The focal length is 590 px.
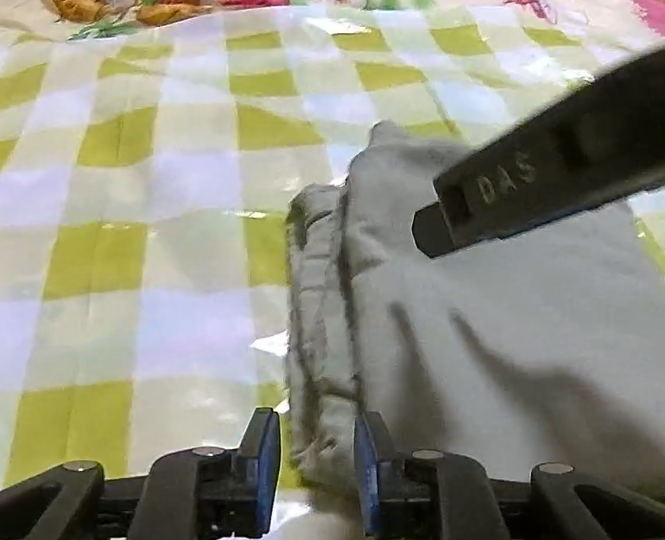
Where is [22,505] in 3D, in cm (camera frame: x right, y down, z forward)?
(-4.9, 3.8, 7.9)

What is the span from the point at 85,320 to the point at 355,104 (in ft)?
0.94

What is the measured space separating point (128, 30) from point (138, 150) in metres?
0.33

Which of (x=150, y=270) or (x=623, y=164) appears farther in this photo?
(x=150, y=270)

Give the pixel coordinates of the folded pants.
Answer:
(511, 308)

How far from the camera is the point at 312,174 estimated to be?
36.3 cm

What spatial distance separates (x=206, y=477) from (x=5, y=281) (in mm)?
246

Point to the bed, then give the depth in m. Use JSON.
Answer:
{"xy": [59, 228], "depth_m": 0.321}

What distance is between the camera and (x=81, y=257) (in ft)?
1.01

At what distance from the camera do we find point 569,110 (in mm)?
104

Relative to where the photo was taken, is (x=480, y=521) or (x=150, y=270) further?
(x=150, y=270)

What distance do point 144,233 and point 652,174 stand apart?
0.28 m

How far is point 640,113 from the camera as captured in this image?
96mm

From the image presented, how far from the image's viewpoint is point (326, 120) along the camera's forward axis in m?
0.43

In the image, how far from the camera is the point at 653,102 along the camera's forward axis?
0.09 m

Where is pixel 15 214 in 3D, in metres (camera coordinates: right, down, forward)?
(-0.196, -0.035, 0.326)

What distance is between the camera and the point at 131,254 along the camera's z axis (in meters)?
0.31

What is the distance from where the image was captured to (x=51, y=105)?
0.42m

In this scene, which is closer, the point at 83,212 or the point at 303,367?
the point at 303,367
